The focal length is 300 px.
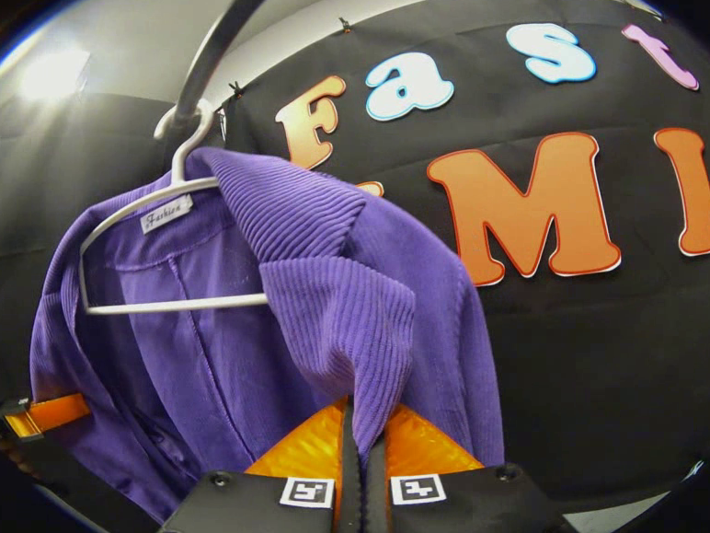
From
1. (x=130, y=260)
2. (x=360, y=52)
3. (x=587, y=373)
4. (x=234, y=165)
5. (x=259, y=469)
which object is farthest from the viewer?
(x=360, y=52)

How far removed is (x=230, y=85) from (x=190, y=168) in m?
1.21

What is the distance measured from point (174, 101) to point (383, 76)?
85.6 centimetres

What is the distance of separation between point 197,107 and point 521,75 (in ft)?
2.29

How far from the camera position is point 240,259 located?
184 mm

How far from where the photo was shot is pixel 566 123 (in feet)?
1.42

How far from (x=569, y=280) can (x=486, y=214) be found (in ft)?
0.78

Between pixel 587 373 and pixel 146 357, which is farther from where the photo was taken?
pixel 587 373

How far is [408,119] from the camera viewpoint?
63.8 centimetres

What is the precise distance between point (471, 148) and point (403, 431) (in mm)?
635

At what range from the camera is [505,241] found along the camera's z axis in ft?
1.79

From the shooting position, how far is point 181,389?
174 millimetres

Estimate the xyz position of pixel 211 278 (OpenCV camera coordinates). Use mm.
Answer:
(-97, 9, 184)

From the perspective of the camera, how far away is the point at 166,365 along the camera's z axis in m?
0.18

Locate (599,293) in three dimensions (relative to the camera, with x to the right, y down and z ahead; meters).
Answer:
(0.502, 0.060, 0.450)

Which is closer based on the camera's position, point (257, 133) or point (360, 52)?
point (360, 52)

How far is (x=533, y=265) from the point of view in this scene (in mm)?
521

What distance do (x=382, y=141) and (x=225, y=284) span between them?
24.99 inches

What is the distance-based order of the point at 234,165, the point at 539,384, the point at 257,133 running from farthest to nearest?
the point at 257,133 → the point at 539,384 → the point at 234,165

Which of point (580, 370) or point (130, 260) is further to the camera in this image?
point (580, 370)

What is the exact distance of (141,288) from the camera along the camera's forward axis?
18.5cm

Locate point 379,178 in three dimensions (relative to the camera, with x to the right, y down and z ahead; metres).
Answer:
(0.059, -0.243, 0.684)

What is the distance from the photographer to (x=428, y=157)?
616 millimetres
